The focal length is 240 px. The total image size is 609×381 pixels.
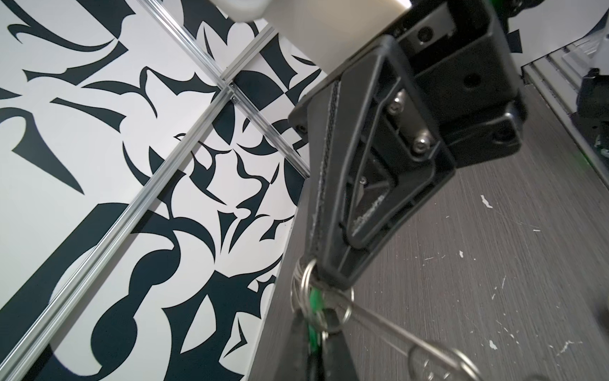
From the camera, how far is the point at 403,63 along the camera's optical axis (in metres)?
0.093

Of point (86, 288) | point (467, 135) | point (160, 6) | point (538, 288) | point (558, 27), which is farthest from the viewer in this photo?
point (160, 6)

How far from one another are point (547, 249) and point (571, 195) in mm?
98

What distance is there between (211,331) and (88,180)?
0.408 meters

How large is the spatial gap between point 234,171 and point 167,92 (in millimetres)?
267

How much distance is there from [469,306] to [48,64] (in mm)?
876

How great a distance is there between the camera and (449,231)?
18.21 inches

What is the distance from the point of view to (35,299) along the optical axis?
404mm

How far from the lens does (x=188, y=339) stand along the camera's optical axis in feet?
1.804

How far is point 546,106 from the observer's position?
1.561 feet

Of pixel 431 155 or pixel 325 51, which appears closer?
pixel 431 155

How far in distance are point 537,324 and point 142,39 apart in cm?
97.8

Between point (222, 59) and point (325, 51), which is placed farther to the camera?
point (222, 59)

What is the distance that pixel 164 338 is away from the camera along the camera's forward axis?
0.518 meters

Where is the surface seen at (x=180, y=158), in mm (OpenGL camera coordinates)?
(-314, 77, -614)

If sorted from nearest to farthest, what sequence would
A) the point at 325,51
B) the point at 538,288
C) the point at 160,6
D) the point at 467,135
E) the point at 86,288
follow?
the point at 467,135 < the point at 325,51 < the point at 538,288 < the point at 86,288 < the point at 160,6

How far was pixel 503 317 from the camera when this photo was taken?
0.340m

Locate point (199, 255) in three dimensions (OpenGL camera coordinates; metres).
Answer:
(-0.265, -0.155, -0.617)

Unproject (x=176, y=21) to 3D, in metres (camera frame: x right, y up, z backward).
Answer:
(-0.373, 0.460, -0.702)

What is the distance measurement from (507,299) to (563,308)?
0.193ft

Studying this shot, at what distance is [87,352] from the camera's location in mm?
433

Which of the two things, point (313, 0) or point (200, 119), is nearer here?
point (313, 0)

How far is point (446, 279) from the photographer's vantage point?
0.419m
